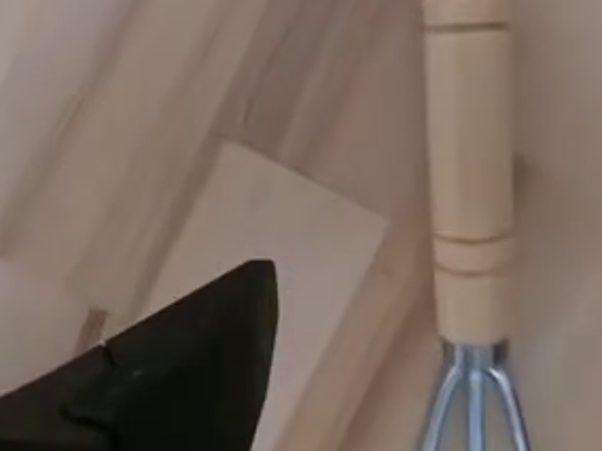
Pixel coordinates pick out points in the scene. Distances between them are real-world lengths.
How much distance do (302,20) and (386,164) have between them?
0.120 feet

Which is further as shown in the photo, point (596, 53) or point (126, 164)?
point (126, 164)

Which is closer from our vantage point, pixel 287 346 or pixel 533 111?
pixel 533 111

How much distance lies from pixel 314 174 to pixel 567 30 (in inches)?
2.51

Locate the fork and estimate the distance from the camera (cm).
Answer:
[461,278], 14.2 cm

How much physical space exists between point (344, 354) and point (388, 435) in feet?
0.076

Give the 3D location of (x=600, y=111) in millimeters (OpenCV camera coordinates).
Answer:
(65, -25, 141)

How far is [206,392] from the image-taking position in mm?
82

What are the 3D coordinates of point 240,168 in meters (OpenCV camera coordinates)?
(-0.013, -0.013, 0.158)

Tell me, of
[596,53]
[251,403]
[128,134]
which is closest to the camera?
[251,403]

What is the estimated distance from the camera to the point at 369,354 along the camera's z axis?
0.163 meters

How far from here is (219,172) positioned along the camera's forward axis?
6.26 inches

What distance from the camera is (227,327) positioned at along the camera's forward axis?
87mm

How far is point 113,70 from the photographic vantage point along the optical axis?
157mm

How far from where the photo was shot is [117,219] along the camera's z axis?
166 millimetres

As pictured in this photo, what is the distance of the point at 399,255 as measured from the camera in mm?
157

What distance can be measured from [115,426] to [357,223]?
3.86 inches

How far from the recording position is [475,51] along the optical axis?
12.7 centimetres
